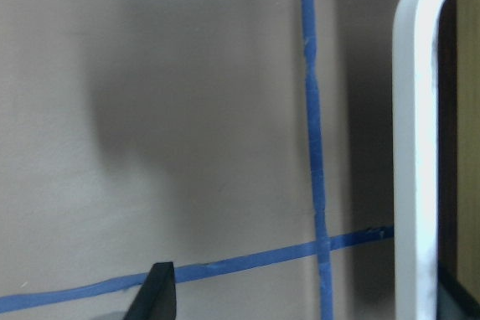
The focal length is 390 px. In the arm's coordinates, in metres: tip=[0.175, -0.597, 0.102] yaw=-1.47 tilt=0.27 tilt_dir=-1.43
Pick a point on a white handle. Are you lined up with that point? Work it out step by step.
White handle: pixel (416, 154)
Going straight down, the gripper lands at: (237, 201)
Error right in the picture ~ 0.046 m
Error up in the picture ~ 0.049 m
Picture right, in the arm's axes = (cos(yaw), sin(yaw)) = (cos(-1.47), sin(-1.47)) = (0.101, -0.995)
Picture up, in the arm's axes = (-sin(yaw), cos(yaw)) = (0.995, 0.101)
Move = error right * picture right + error up * picture up = 0.046 * (0.101, -0.995) + 0.049 * (0.995, 0.101) = (0.053, -0.041) m
Goal = tip + move = (0.175, -0.597) + (0.053, -0.041) = (0.228, -0.638) m
Distance to move = sqrt(0.053**2 + (-0.041)**2) = 0.067 m
Lined up (within 0.02 m)? 0.067 >= 0.02, so no
